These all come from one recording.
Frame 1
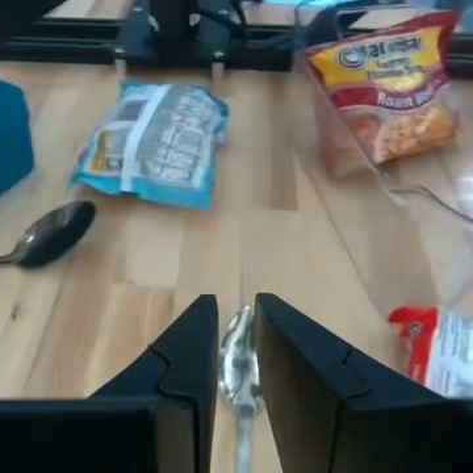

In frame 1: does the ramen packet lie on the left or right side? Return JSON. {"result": "left"}
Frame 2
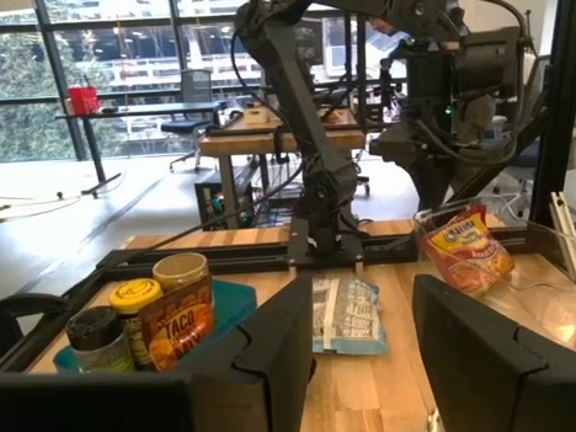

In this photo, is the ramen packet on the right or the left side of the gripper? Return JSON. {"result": "right"}
